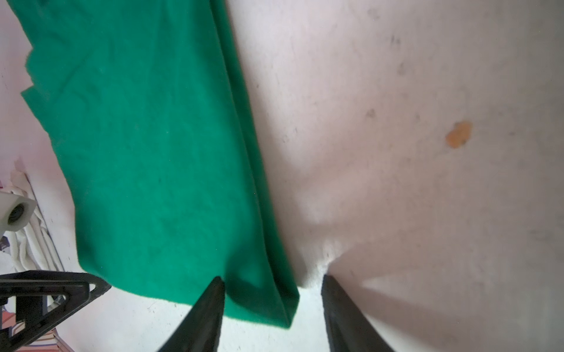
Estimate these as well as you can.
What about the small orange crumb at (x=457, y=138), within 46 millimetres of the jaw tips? No.
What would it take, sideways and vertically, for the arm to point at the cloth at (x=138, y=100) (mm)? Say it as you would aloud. Left seventy-one millimetres / up seventy-three millimetres.
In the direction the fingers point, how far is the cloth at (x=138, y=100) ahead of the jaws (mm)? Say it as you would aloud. Fifty-three millimetres.
